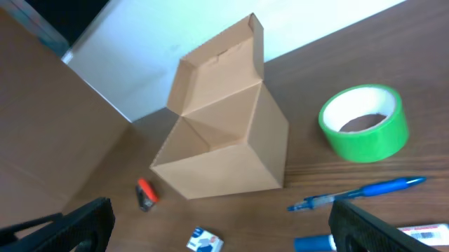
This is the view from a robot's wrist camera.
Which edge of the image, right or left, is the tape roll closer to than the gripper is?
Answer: right
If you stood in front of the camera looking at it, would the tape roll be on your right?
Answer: no
